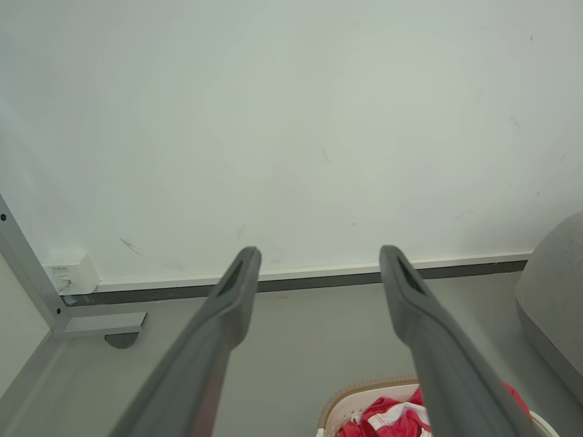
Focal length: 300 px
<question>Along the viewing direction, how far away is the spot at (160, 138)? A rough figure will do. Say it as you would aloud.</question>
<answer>Twenty-four inches.</answer>
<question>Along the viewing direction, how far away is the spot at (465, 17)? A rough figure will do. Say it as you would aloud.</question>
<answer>Twenty-one inches.</answer>
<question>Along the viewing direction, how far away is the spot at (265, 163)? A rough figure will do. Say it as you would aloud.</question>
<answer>Twenty-six inches.</answer>
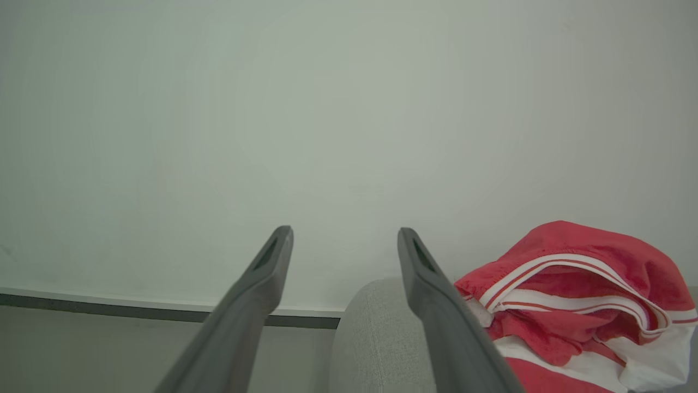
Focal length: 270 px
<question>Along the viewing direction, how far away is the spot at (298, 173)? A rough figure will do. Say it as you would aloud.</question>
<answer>Twenty-four inches.</answer>
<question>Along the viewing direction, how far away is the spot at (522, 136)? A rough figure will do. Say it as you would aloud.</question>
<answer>Twenty-four inches.</answer>
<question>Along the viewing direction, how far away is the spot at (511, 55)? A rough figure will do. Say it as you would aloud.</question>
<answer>Twenty-two inches.</answer>
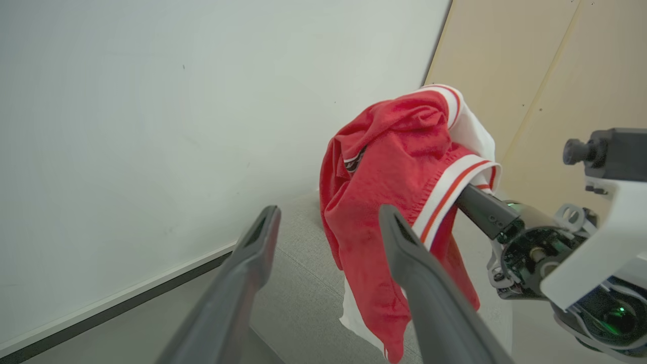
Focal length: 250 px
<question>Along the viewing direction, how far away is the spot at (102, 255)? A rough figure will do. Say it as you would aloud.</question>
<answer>Twenty-one inches.</answer>
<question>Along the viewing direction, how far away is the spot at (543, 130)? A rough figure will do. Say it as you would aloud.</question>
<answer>Forty-six inches.</answer>
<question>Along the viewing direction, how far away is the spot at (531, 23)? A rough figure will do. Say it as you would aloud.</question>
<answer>Forty-one inches.</answer>
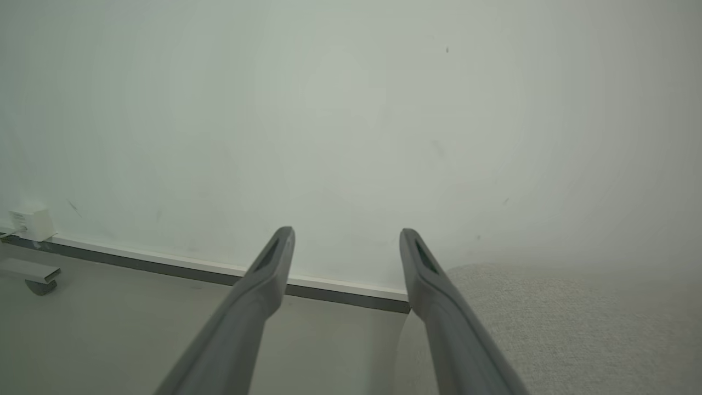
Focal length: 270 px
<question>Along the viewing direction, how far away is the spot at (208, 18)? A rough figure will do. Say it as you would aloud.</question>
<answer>Eighteen inches.</answer>
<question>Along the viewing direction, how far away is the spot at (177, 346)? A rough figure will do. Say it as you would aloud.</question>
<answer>Twenty-two inches.</answer>
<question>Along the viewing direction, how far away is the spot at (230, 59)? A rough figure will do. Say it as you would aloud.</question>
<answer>Nineteen inches.</answer>
